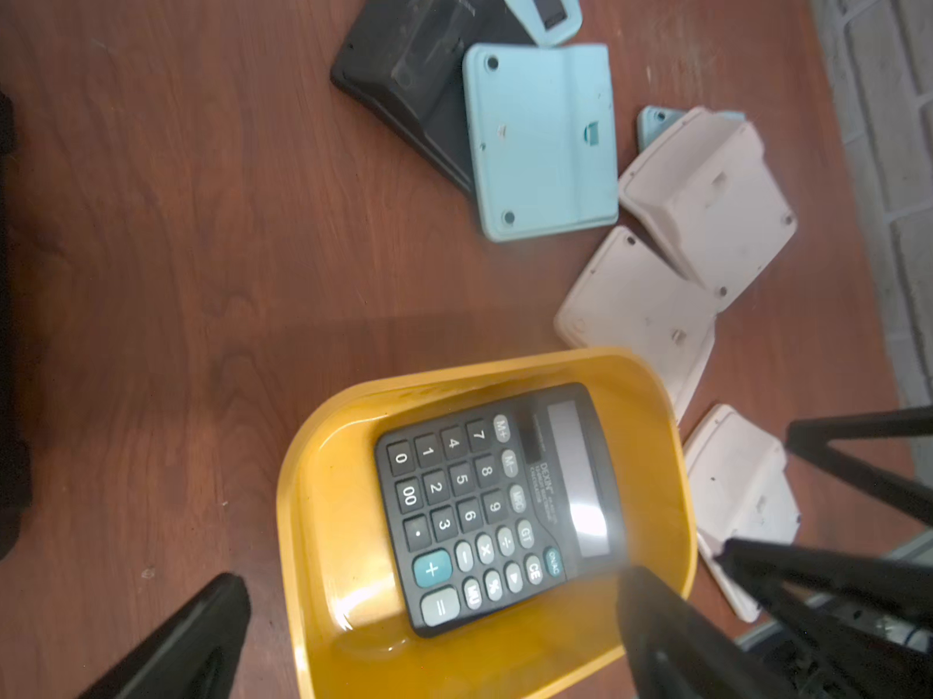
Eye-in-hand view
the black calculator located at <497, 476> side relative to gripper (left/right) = Right.
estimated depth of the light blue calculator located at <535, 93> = 0.273 m.
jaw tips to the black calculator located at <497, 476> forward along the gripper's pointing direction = 0.126 m.
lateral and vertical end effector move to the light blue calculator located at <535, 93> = Right 0.070 m / up 0.120 m.
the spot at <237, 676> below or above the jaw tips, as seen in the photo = Below.
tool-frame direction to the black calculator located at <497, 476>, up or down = Down.
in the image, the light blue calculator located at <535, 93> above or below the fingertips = Above.
